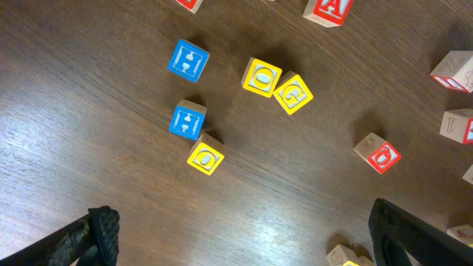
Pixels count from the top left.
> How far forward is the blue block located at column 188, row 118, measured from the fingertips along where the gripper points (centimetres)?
15.5
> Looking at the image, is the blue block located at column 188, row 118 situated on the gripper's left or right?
left
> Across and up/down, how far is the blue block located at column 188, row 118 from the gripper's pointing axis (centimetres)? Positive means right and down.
[-4.9, 2.1]
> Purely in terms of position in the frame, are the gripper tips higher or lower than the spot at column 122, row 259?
higher
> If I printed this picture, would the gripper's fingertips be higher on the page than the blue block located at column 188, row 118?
no
